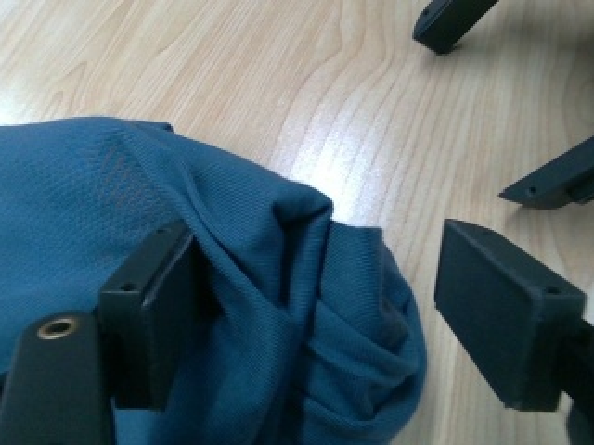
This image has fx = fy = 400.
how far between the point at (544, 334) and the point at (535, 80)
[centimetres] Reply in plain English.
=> I get 16.2 cm.
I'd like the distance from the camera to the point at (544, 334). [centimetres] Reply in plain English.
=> I'd estimate 6.7 cm.
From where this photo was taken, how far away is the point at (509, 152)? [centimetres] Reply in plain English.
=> It's roughly 17.4 cm from the lens.
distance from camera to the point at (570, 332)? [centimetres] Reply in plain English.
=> The depth is 6.7 cm.
